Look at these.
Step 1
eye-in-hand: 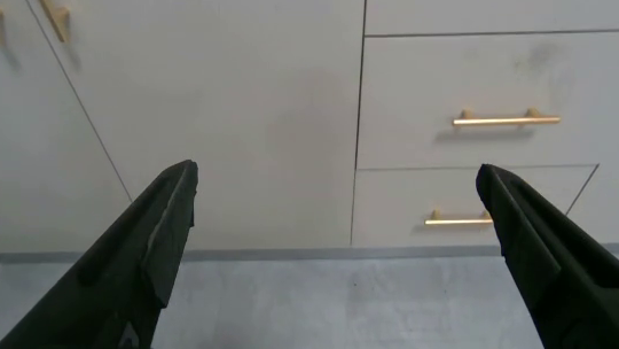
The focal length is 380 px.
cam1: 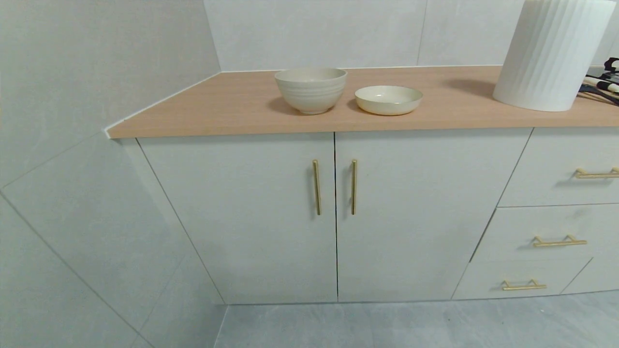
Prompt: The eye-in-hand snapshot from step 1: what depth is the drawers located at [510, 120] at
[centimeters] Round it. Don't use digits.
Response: fifty-six centimetres

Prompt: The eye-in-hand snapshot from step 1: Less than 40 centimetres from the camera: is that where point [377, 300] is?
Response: nope

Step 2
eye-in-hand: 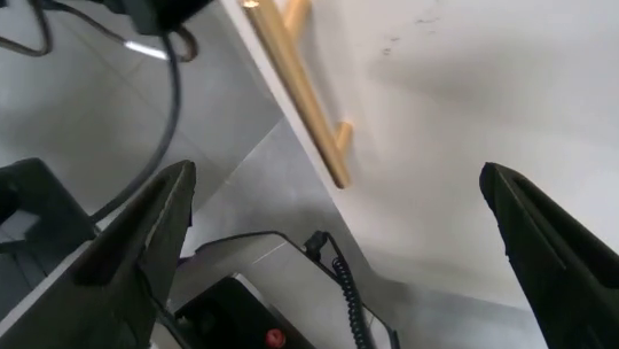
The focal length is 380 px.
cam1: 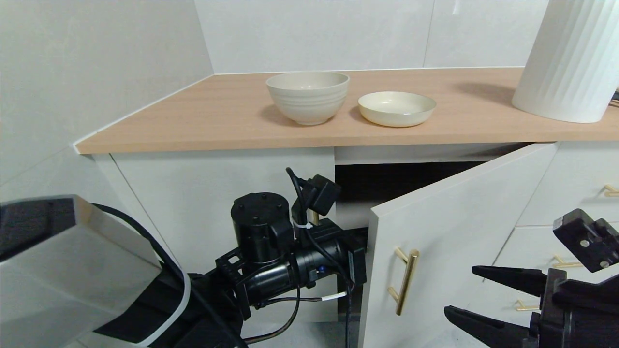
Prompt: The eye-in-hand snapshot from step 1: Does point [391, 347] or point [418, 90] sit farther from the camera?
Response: point [391, 347]

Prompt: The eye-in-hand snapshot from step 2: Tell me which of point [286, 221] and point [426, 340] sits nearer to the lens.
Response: point [426, 340]

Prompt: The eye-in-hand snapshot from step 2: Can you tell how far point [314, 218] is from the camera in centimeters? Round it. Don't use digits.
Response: eighty-eight centimetres

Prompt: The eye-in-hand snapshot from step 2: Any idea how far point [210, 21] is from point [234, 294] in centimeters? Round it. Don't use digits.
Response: fifty-one centimetres

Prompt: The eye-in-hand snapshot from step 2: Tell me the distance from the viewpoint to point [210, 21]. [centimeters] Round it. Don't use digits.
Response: seventy-three centimetres

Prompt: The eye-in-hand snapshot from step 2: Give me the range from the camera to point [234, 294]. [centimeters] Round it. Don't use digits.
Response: sixty-seven centimetres

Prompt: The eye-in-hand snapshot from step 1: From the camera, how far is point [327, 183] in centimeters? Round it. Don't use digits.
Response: sixty-seven centimetres

